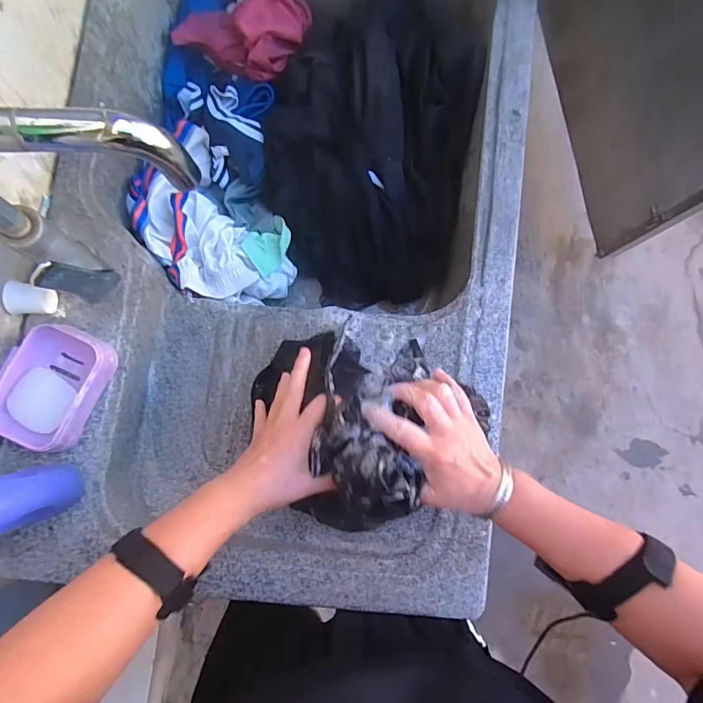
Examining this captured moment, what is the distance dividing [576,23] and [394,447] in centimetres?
142.2

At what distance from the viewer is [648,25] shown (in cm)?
101.3

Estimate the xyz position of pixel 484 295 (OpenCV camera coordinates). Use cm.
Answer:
(16.2, -6.7, 52.9)

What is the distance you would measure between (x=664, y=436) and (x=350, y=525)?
1315 millimetres

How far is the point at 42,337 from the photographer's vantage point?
1.530 ft

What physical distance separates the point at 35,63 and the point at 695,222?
1.69m

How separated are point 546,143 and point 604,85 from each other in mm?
234

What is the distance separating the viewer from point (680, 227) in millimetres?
1398

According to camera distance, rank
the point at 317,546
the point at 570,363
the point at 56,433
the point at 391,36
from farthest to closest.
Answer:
the point at 570,363 → the point at 391,36 → the point at 317,546 → the point at 56,433

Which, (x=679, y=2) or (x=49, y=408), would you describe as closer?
(x=49, y=408)

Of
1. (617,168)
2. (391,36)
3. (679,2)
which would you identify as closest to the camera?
(391,36)

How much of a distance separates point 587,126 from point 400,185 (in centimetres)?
98.2

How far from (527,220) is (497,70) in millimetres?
909

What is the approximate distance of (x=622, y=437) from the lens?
51.68 inches

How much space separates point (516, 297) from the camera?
1.37 meters

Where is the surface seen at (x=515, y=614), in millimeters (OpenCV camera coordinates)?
(481, 775, 1230)

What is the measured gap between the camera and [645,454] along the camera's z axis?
1.30m

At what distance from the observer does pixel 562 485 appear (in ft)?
4.16

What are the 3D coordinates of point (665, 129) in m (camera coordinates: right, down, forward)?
(0.727, -0.509, 1.018)

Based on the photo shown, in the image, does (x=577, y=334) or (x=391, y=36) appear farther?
(x=577, y=334)

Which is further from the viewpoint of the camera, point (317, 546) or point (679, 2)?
point (679, 2)

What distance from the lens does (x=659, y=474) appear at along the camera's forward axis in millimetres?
1289

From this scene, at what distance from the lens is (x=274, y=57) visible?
0.64 meters
